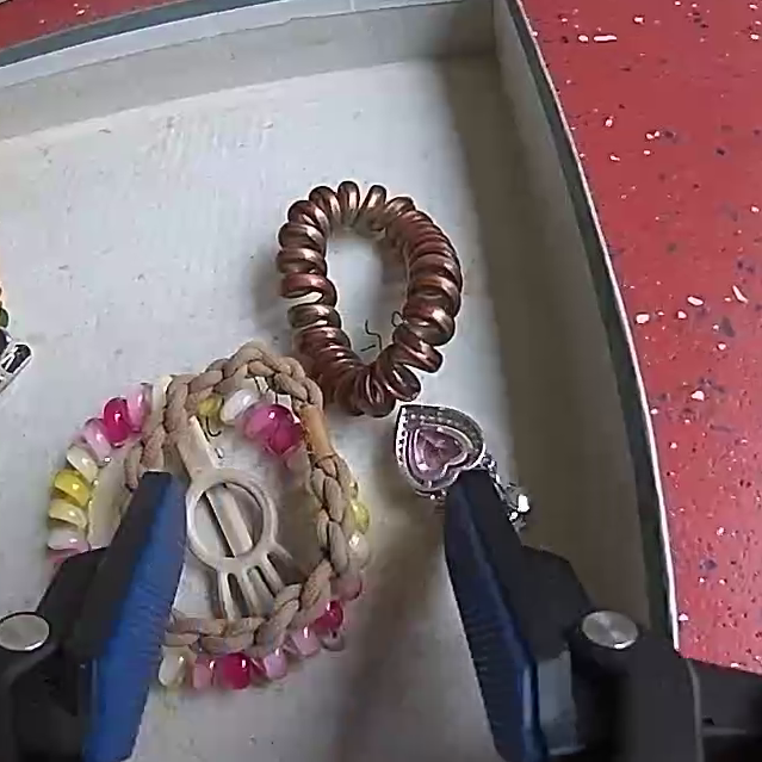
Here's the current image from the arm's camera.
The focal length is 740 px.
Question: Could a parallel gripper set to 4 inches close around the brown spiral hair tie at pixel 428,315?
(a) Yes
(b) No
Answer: (a) Yes

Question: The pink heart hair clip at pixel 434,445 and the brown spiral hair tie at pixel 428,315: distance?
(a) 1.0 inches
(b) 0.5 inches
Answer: (a) 1.0 inches

